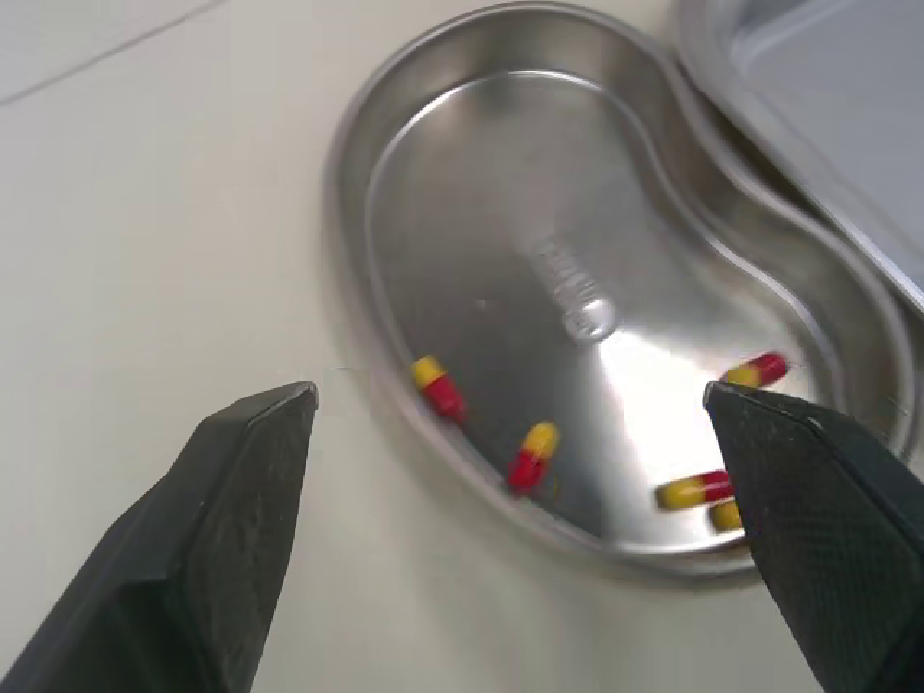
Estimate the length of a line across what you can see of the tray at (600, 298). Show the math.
Actual span ≈ 11.5 cm
Opposite edges: (438, 453), (739, 166)
Span in the image = sqrt((739 - 438)^2 + (453 - 166)^2) = 416 px
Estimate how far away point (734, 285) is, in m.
0.172
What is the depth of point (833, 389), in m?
0.154
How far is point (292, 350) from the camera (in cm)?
17.6
